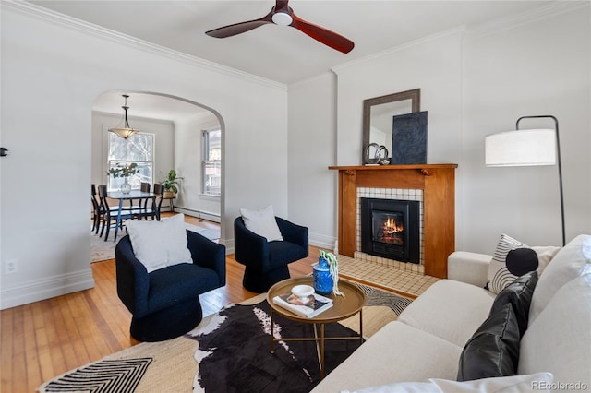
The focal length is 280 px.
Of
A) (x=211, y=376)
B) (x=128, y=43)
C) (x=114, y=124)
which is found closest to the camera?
(x=211, y=376)

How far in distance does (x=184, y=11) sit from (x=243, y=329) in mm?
3047

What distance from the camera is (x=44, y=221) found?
2.86m

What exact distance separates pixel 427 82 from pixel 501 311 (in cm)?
319

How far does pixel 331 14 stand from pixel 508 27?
6.18 feet

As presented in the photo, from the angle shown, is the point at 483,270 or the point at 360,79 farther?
the point at 360,79

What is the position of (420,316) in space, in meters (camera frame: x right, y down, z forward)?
(0.71, 0.68, 1.60)

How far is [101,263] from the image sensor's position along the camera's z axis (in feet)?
12.8

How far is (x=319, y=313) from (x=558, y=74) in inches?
127

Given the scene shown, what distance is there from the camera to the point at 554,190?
2.78m

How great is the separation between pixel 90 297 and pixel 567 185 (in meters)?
4.83

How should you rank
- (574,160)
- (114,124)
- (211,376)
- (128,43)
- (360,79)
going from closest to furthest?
(211,376) → (574,160) → (128,43) → (360,79) → (114,124)

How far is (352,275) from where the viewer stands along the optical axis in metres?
3.46

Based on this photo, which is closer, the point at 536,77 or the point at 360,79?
the point at 536,77

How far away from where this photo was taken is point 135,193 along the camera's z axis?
20.0ft

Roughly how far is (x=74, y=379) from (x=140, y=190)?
6.52 m

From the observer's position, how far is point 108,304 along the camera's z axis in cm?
272

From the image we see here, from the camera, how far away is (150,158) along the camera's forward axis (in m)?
8.30

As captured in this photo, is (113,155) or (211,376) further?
(113,155)

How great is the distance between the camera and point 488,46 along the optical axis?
3.12 meters

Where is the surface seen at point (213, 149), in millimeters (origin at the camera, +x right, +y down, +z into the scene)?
(-2170, -1238, 7539)

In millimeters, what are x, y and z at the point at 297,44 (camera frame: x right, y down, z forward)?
(29, -1915, 3580)

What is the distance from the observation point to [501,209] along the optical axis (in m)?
3.08
